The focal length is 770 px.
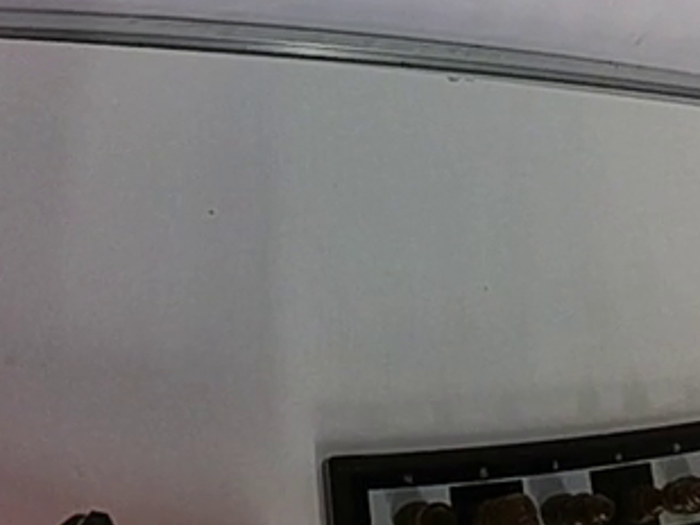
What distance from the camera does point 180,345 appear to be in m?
0.313

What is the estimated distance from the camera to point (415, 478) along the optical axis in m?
0.298

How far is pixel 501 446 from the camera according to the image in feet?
1.018

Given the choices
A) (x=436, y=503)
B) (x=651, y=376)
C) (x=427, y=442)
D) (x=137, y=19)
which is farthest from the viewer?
(x=137, y=19)

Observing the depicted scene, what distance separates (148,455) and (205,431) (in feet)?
0.083

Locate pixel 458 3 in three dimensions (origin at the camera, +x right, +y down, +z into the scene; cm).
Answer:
(5.6, -13.6, 38.5)

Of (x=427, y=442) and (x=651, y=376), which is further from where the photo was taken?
(x=651, y=376)

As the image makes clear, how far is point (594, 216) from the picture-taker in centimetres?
37.6

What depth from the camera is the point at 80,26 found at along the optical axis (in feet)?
1.207

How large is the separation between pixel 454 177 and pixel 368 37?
0.310 ft

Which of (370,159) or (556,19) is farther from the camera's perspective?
(556,19)

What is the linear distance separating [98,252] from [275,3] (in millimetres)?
158

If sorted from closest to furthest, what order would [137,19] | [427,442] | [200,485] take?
1. [200,485]
2. [427,442]
3. [137,19]

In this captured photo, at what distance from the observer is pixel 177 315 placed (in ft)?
1.041

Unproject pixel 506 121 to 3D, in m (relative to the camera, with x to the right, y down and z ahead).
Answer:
(0.080, -0.073, 0.386)

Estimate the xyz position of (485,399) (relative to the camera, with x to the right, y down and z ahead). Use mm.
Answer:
(58, 61, 331)

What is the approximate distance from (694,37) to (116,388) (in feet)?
1.214

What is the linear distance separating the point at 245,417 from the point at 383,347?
0.067m

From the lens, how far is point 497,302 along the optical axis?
13.74 inches

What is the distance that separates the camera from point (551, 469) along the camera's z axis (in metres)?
0.309

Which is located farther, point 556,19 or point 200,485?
point 556,19

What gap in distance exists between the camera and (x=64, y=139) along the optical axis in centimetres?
33.3

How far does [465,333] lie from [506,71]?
0.533 feet
